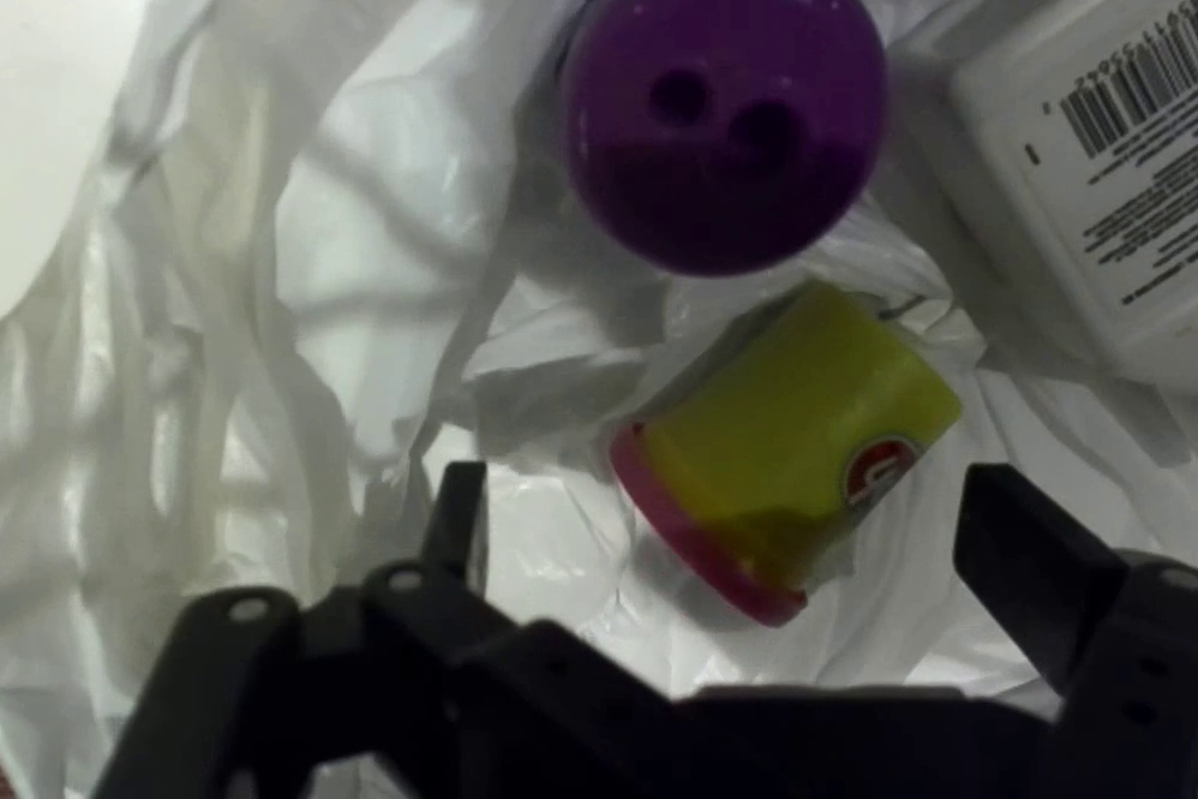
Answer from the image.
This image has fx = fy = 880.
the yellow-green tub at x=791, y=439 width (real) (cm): 4
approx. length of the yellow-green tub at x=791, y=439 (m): 0.06
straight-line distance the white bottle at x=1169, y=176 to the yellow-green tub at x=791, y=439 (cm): 7
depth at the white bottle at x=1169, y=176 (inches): 6
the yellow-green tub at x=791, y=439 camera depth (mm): 160
